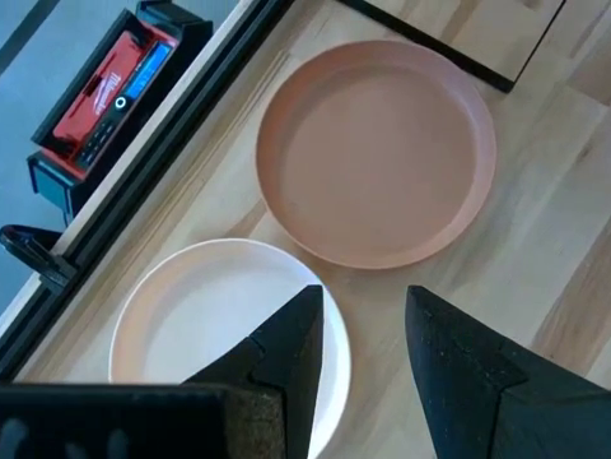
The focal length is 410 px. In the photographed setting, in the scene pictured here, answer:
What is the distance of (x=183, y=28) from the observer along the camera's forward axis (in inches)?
36.50

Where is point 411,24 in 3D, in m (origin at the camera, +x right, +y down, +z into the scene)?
(0.092, -0.177, 0.351)

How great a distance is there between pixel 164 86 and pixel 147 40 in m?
0.104

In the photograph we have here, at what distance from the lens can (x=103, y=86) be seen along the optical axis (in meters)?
0.950

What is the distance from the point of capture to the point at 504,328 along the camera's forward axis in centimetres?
29.6

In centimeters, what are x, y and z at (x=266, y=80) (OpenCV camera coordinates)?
(-3.4, -13.1, 36.6)

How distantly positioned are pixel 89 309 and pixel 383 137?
0.287 meters

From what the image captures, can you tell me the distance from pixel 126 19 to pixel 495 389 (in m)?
1.048

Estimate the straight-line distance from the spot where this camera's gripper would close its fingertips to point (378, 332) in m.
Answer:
0.216

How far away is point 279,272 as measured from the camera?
0.335 meters

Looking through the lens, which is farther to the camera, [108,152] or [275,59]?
[108,152]

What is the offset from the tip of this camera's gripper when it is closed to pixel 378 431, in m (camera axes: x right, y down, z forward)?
(0.037, 0.130, 0.192)

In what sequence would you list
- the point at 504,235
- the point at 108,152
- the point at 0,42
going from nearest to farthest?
the point at 504,235, the point at 108,152, the point at 0,42

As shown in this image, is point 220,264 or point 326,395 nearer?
point 326,395

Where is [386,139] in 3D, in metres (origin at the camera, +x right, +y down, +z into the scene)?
(0.067, -0.074, 0.337)

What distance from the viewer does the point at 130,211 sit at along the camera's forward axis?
363 millimetres

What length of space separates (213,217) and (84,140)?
0.730m

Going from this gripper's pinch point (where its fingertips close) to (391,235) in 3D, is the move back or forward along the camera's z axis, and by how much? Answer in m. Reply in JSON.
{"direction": "forward", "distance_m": 0.214}

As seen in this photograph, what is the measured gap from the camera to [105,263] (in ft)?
1.197

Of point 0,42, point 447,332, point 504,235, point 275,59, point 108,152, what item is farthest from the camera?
point 0,42

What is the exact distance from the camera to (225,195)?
0.355m

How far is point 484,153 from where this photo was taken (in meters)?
0.312

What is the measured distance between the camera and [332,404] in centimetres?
30.0

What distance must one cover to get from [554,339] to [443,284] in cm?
8.8

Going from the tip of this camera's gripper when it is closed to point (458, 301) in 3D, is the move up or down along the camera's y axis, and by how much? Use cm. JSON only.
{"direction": "down", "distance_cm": 3.5}

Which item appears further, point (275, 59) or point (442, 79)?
point (275, 59)

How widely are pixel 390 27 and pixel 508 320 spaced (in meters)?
0.262
